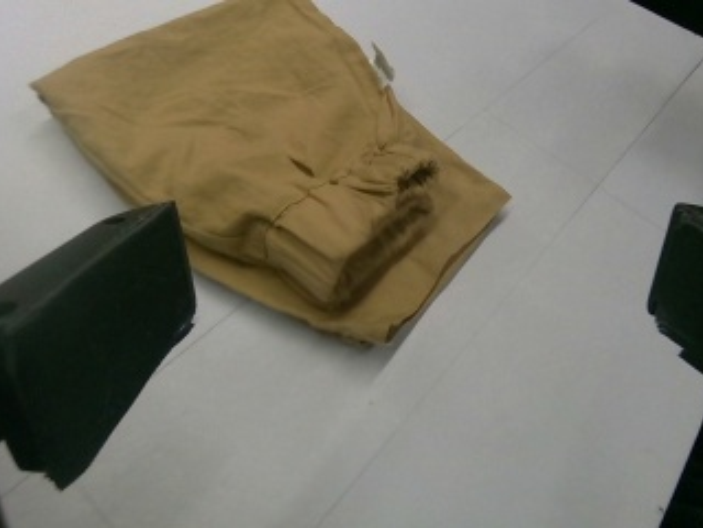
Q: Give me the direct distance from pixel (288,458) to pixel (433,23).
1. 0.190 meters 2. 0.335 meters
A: 2
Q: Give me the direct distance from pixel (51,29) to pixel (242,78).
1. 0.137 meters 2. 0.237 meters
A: 1
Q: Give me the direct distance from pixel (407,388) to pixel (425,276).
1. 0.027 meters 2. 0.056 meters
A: 2
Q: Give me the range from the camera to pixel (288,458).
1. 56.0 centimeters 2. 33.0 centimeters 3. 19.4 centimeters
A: 3
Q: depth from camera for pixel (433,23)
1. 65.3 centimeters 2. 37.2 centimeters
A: 2
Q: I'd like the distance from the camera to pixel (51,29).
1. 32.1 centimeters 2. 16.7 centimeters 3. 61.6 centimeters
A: 1
